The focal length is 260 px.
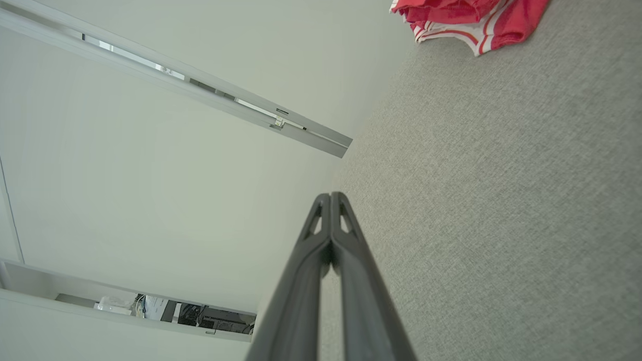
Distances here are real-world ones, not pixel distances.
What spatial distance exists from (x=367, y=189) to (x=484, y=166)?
161 mm

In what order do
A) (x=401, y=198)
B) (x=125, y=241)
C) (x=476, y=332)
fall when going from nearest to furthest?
1. (x=476, y=332)
2. (x=401, y=198)
3. (x=125, y=241)

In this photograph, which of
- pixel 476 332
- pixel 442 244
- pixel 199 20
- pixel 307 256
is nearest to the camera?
pixel 307 256

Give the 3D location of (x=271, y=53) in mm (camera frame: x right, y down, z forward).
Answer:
(-129, -328, 663)

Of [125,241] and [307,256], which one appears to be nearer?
[307,256]

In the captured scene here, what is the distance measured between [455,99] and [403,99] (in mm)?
104

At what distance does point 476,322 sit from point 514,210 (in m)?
0.08

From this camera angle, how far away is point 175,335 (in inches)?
37.67

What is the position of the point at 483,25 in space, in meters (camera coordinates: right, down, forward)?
(0.139, -0.133, 0.216)

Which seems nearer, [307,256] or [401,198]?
[307,256]

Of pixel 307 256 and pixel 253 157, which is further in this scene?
pixel 253 157

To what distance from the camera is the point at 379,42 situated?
664mm

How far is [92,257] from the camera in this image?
1028 mm

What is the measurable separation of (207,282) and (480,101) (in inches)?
49.58

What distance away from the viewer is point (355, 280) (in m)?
0.07

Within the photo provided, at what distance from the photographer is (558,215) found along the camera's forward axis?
14.0 cm

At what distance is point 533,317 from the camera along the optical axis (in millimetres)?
137

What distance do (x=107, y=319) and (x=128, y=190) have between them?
49.1 centimetres

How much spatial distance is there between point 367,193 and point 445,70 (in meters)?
0.16

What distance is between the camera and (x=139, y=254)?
103.3 centimetres

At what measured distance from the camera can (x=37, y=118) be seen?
71.1 centimetres

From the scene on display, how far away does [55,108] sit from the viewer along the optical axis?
70.1cm

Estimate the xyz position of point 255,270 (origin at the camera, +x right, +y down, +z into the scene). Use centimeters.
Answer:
(-28.4, 39.3, 113.0)
